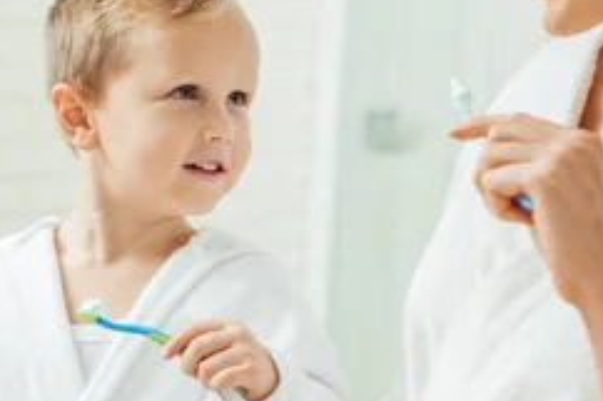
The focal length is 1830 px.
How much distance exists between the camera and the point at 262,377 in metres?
1.22

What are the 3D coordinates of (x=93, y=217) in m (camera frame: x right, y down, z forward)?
(-0.17, 0.01, 1.45)

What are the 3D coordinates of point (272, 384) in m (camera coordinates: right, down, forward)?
(-0.02, 0.12, 1.23)

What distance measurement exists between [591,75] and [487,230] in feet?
0.36

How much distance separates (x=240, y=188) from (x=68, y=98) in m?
1.90

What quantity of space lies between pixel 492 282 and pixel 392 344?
7.44 ft

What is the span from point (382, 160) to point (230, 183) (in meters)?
1.98

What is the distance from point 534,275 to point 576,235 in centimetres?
16

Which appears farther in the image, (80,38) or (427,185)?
(427,185)

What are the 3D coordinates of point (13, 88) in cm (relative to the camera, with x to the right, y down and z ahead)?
(-47, -18, 296)

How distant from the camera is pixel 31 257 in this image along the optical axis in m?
1.45

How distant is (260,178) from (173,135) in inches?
79.5

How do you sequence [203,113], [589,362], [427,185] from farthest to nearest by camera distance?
1. [427,185]
2. [203,113]
3. [589,362]

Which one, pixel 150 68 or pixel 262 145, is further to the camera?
pixel 262 145

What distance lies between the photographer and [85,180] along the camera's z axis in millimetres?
1453

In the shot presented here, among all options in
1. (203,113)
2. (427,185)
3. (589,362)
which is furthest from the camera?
(427,185)

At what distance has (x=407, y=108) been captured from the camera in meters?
3.33

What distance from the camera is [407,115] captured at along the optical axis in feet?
10.9

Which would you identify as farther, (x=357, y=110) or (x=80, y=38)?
(x=357, y=110)

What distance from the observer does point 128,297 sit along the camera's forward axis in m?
1.42

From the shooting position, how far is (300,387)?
126 cm

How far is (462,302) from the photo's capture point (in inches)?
42.9

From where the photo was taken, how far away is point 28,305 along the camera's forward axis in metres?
1.42
